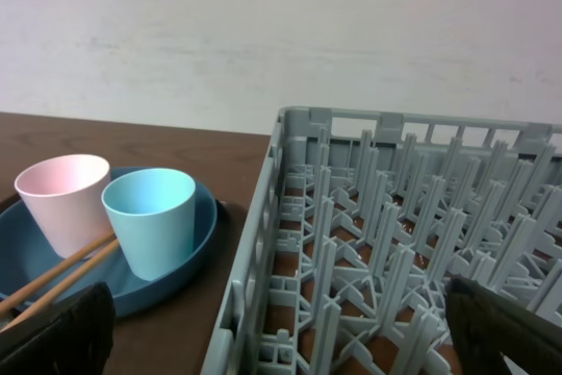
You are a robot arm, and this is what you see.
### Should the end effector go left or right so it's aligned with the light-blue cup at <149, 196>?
I'm going with left.

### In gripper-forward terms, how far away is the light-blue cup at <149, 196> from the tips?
Around 20.9 cm forward.

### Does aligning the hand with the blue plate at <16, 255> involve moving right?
no

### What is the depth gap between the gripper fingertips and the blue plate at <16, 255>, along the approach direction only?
Looks like 17.8 cm.

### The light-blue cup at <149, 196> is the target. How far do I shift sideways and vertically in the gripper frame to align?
Move 11.6 cm left and 6.8 cm down.

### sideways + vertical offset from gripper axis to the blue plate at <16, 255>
It's 23.6 cm left and 11.4 cm down in the gripper's frame.

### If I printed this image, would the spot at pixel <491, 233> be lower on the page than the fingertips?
No.

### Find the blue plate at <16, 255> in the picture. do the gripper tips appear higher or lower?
The gripper tips are lower in the picture.

